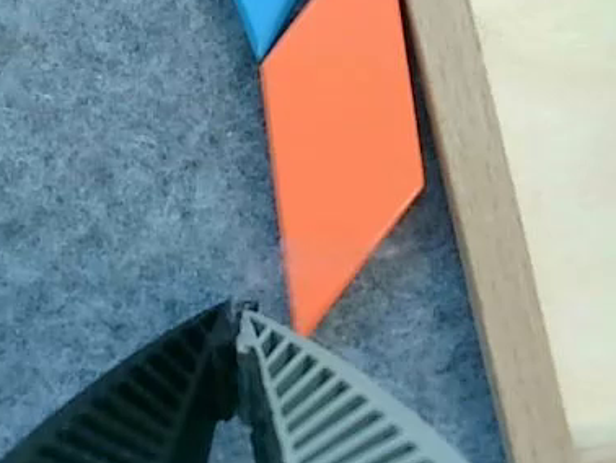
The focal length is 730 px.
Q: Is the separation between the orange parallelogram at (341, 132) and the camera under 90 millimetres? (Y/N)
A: N
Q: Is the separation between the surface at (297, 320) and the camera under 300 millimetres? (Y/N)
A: Y
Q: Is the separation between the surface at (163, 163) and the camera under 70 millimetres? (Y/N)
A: N
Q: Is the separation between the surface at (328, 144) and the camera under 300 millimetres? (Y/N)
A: Y
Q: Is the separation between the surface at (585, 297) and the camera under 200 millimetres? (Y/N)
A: Y
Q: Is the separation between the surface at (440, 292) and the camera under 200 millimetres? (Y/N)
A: Y
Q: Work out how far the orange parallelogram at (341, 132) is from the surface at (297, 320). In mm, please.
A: 32 millimetres
